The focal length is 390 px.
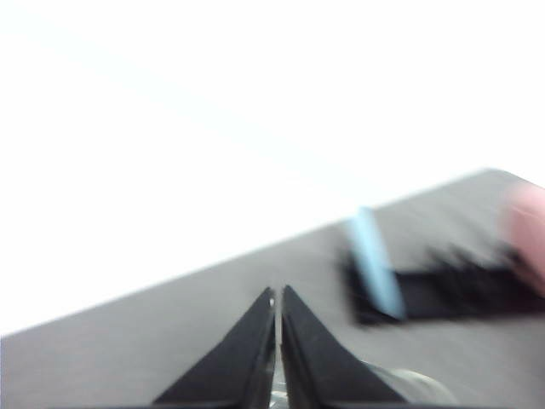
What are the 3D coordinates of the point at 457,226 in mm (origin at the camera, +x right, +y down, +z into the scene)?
(409, 52, 912)

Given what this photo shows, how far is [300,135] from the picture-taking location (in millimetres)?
811

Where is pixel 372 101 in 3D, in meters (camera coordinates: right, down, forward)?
(0.198, -0.227, 0.862)

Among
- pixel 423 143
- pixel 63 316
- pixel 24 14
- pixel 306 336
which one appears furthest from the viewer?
pixel 423 143

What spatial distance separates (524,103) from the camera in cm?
109.5

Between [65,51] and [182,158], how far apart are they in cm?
24.0

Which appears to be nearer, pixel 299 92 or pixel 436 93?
pixel 299 92

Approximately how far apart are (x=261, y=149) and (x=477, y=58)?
0.593 meters

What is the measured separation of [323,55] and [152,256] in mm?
518

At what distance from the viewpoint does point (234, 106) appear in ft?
2.334

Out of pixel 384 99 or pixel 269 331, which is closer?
pixel 269 331

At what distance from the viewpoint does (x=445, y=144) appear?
1.043m

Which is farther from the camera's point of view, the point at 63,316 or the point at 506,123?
the point at 506,123

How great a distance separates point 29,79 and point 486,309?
814 mm

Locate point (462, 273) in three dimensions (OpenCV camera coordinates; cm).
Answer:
(34.7, 13.6, 75.3)

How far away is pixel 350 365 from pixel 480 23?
3.387ft

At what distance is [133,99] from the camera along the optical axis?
2.063 feet

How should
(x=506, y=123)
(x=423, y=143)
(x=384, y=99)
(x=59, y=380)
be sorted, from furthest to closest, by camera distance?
(x=506, y=123), (x=423, y=143), (x=384, y=99), (x=59, y=380)

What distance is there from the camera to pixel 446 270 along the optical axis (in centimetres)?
77.6

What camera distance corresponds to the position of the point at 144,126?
655 millimetres

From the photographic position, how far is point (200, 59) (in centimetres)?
65.0

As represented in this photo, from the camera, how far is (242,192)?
802 mm

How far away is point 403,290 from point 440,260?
13.4cm
